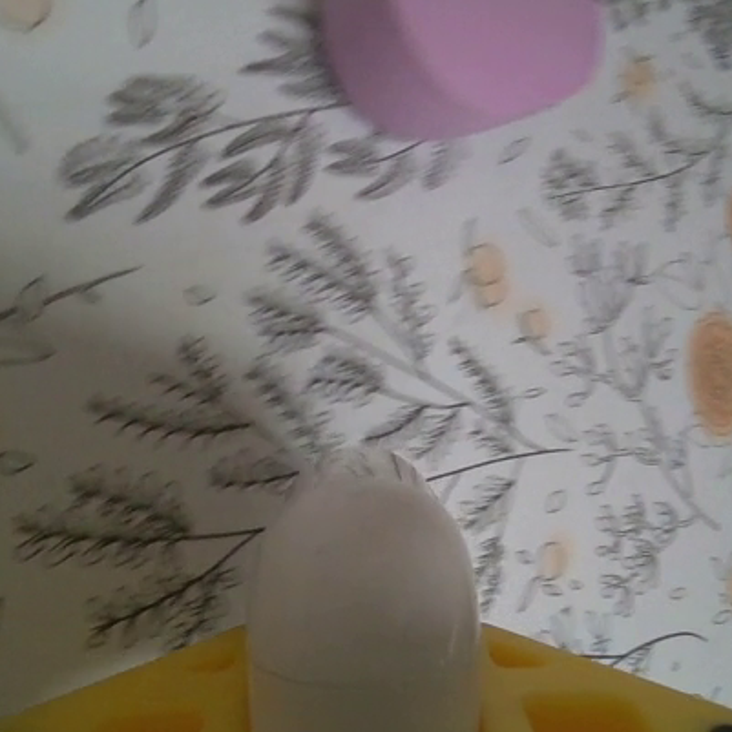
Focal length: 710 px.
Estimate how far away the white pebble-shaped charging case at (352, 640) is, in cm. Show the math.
True size ≈ 2.3 cm
Opposite edges: (249, 640), (481, 640)
Size in pixels = 481 − 249 = 232 px
Depth = focal length × true size / size in pixels = 710 × 2.3 / 232 = 7.0 cm
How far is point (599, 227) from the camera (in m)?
0.182
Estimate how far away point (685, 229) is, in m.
0.209
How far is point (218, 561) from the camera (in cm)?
11.5
